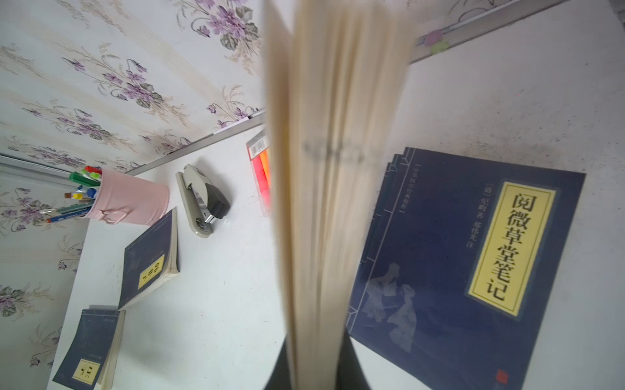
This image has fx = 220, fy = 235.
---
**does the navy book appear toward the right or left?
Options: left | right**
left

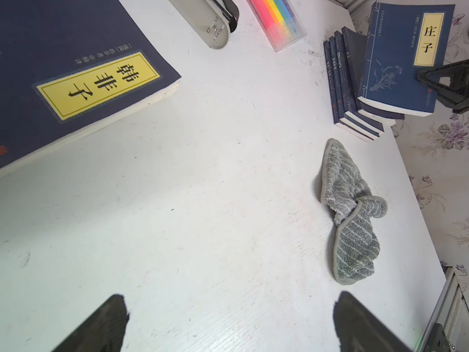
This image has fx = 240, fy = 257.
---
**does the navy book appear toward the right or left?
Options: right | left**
right

